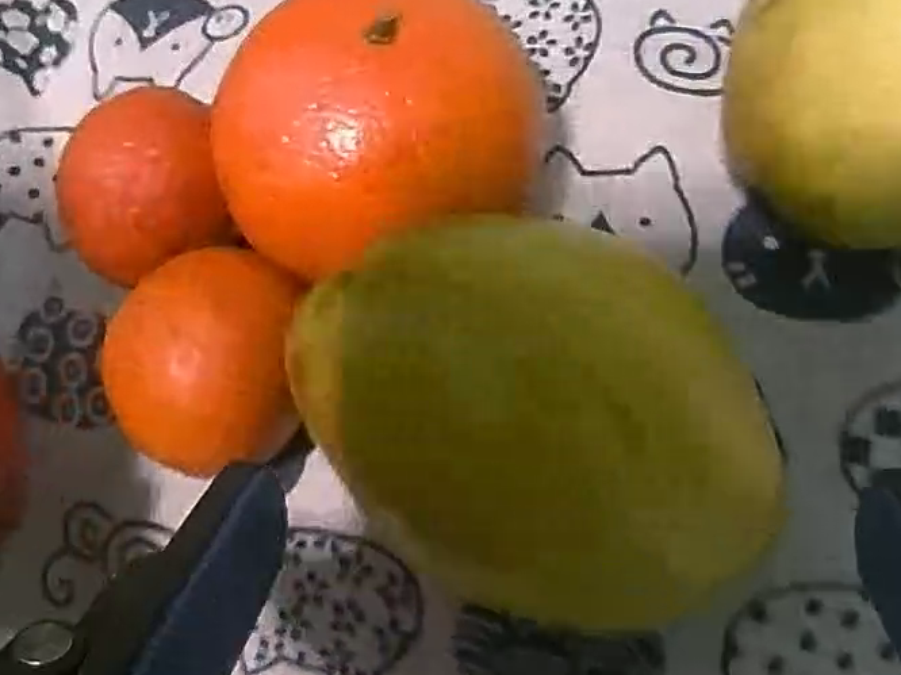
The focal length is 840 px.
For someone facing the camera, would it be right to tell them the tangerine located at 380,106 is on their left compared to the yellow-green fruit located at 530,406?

No.

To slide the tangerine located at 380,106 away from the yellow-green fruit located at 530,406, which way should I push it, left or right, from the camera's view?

Left.

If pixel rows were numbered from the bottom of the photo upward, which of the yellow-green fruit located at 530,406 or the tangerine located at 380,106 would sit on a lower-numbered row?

The yellow-green fruit.

